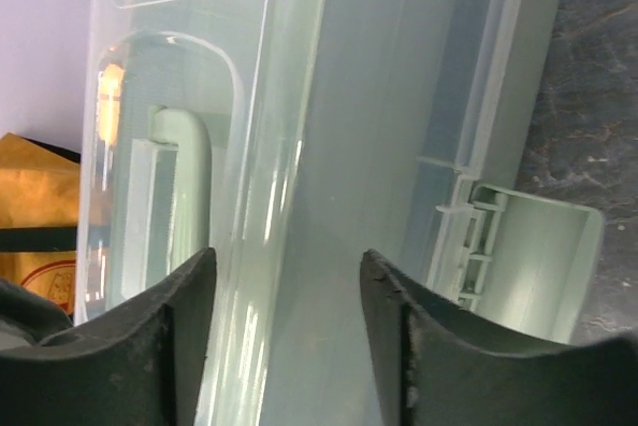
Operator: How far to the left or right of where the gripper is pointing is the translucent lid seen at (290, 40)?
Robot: 0.2 centimetres to the right
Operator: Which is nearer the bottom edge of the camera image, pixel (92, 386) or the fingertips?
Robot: pixel (92, 386)
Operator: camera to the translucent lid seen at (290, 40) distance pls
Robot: approx. 14.6 centimetres
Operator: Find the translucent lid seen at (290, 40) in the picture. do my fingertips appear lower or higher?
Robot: lower
